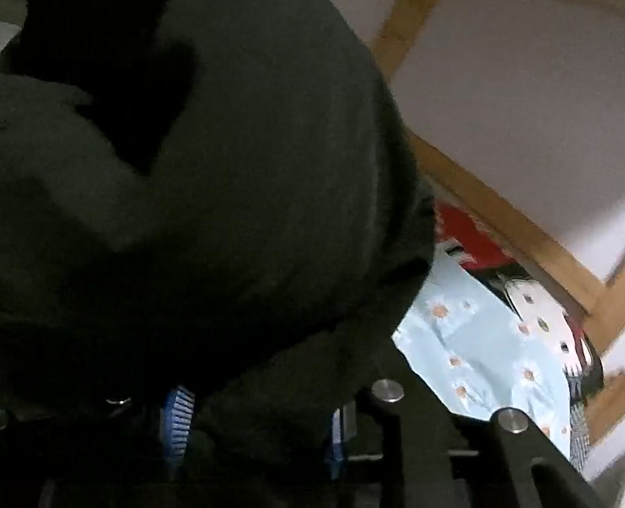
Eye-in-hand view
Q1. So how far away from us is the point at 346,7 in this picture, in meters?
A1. Looks like 1.172 m.

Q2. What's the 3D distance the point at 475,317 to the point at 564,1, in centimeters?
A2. Just about 86.2 cm.

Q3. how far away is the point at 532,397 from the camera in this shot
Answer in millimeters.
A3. Looks like 591 mm.

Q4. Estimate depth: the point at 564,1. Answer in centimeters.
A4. I'd say 78.0 cm.

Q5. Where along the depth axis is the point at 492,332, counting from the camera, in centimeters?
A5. It's roughly 58.2 cm from the lens.

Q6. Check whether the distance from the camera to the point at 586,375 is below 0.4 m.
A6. no

